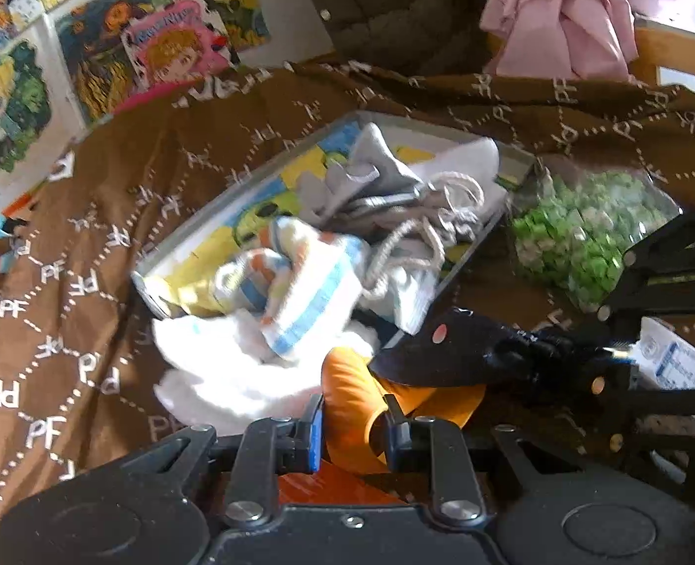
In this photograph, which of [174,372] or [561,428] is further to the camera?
[174,372]

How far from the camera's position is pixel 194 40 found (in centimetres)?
72.6

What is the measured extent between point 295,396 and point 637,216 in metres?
0.26

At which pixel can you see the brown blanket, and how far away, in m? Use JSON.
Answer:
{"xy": [101, 232], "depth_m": 0.357}

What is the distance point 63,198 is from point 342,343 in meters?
0.45

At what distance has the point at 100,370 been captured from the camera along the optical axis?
0.25m

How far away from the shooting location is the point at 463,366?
6.29 inches

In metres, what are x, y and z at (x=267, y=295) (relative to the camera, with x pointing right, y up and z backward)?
(-0.055, -0.009, -0.250)

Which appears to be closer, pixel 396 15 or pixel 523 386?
pixel 523 386

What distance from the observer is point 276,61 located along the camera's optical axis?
2.789 feet

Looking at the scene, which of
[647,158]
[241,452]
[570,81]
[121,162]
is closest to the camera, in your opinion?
[241,452]

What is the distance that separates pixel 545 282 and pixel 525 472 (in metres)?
0.21

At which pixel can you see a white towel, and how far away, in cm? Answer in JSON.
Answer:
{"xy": [230, 366], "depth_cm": 19.8}

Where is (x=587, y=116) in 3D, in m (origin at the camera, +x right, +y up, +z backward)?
(0.242, 0.177, -0.292)

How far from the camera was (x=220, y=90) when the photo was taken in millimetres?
498

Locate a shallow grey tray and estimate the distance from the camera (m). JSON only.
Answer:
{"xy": [230, 193], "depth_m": 0.378}

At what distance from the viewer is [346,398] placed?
0.430 ft

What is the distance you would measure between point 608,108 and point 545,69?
110 millimetres

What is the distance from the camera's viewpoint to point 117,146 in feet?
1.43

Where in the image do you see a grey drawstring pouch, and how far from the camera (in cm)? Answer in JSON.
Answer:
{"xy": [374, 188], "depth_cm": 26.8}

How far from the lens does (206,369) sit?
0.625 feet
